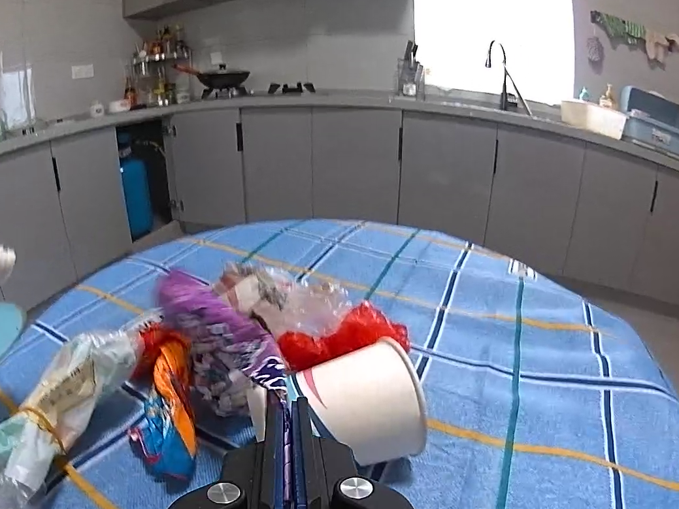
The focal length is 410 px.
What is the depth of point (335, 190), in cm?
187.3
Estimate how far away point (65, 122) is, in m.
1.90
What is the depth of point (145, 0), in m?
1.90
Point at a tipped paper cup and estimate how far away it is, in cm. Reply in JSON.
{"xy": [370, 400], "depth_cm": 19.4}
